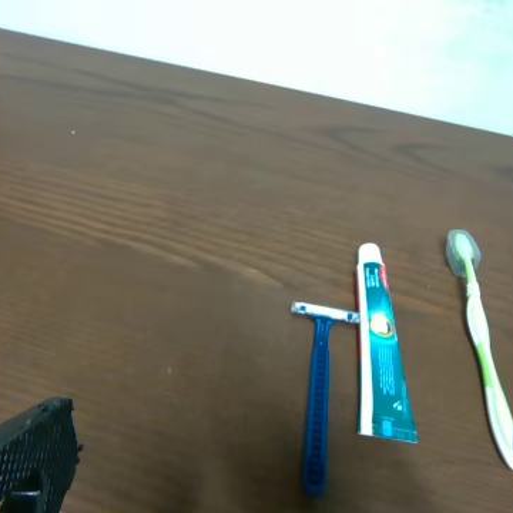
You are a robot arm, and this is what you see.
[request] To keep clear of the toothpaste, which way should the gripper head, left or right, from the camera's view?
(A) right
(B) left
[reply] B
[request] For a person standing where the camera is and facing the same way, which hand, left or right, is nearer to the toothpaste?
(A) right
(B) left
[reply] A
